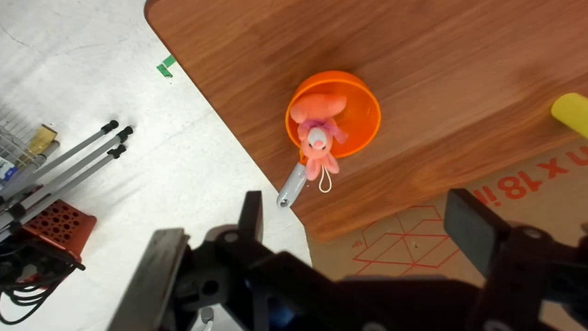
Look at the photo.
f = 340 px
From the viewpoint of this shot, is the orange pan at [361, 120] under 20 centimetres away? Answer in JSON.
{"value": false}

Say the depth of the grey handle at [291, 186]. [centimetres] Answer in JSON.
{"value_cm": 35.7}

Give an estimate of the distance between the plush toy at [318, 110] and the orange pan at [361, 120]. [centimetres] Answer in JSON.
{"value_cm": 4.8}

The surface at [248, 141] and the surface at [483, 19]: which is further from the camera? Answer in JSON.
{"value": "surface at [248, 141]"}

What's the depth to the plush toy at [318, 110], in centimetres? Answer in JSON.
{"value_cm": 30.2}

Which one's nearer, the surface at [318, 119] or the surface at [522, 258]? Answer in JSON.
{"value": "surface at [522, 258]"}

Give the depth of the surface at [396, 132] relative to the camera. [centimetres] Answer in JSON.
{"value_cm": 35.5}

